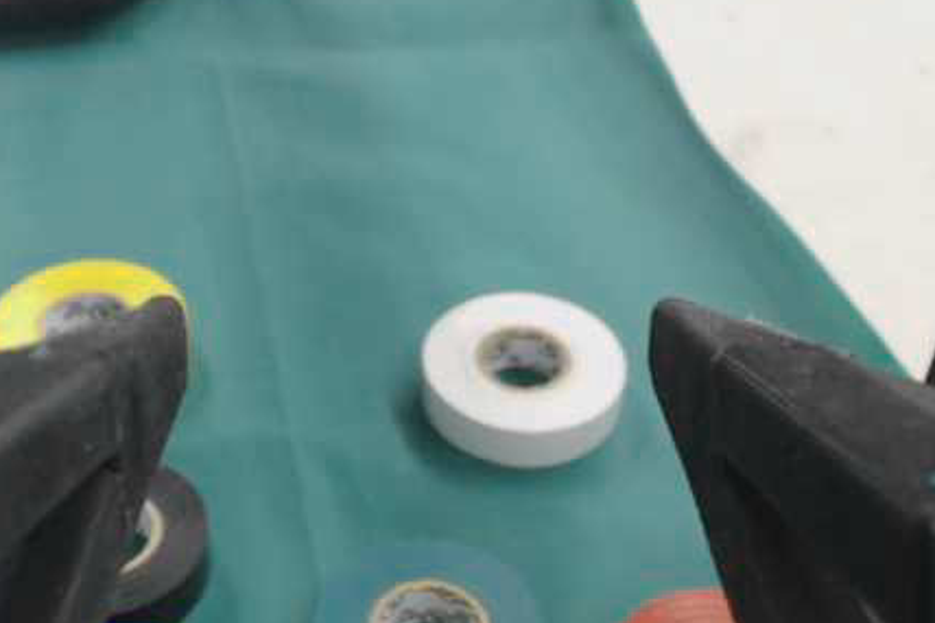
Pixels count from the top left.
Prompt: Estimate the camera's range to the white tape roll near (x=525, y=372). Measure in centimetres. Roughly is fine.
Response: 54 centimeters

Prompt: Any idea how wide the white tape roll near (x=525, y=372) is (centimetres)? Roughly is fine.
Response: 8 centimeters

